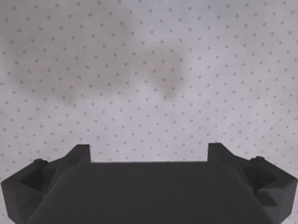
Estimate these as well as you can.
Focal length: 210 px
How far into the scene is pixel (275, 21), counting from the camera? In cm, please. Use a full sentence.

In this image, the depth of pixel (275, 21) is roughly 20 cm.

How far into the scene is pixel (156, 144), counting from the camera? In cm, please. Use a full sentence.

In this image, the depth of pixel (156, 144) is roughly 22 cm.

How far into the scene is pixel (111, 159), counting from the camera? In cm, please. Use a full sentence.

In this image, the depth of pixel (111, 159) is roughly 22 cm.

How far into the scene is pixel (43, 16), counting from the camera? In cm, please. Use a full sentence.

In this image, the depth of pixel (43, 16) is roughly 18 cm.

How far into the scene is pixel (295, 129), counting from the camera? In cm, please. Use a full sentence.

In this image, the depth of pixel (295, 129) is roughly 23 cm.

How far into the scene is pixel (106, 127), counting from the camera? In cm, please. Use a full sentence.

In this image, the depth of pixel (106, 127) is roughly 21 cm.

